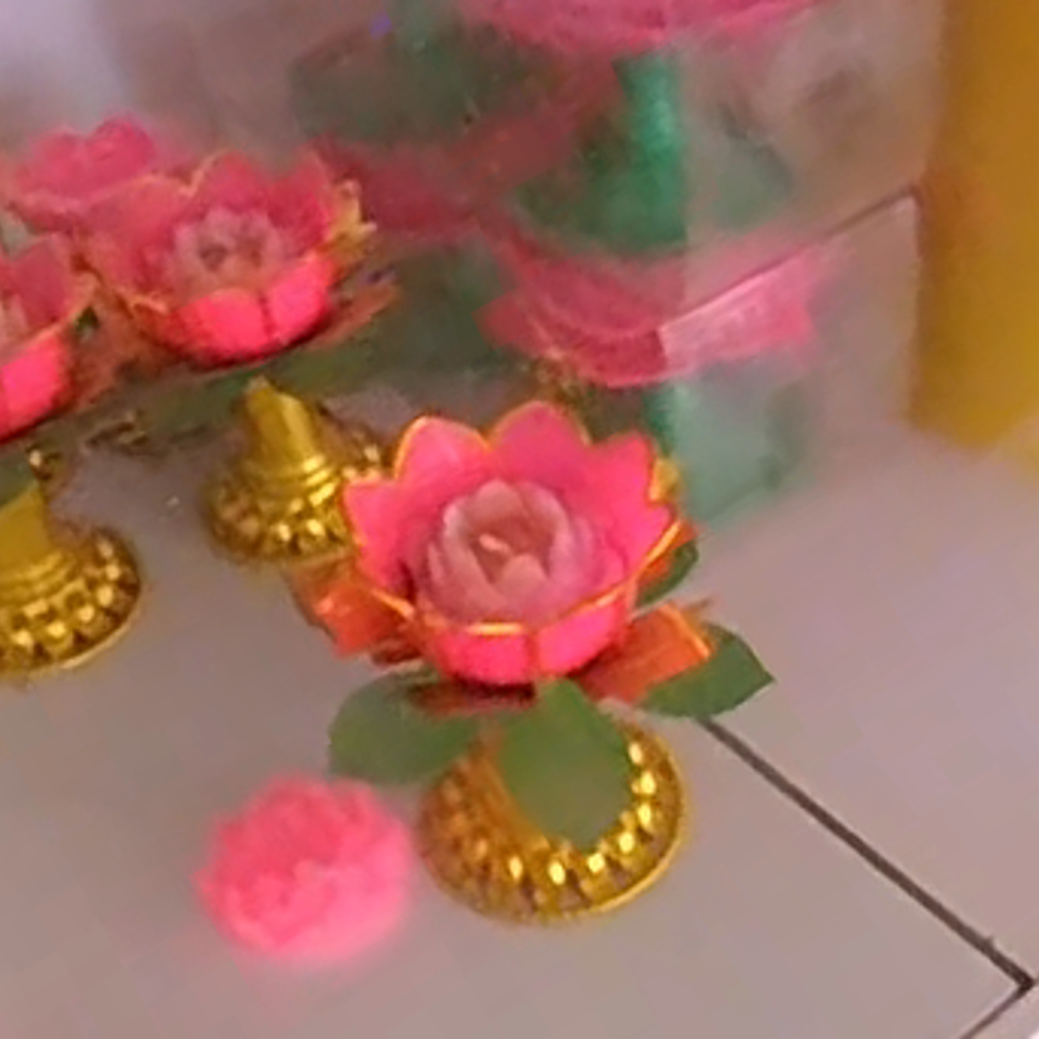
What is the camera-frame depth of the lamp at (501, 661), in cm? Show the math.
Opposite edges: (531, 401), (531, 925)
Real size parallel to the image plane ≈ 12.2 cm
Size in pixels = 925 − 401 = 524 px
Focal length ≈ 1740 px
Distance = focal length × real size / size in pixels = 1740 × 12.2 / 524 = 40.5 cm
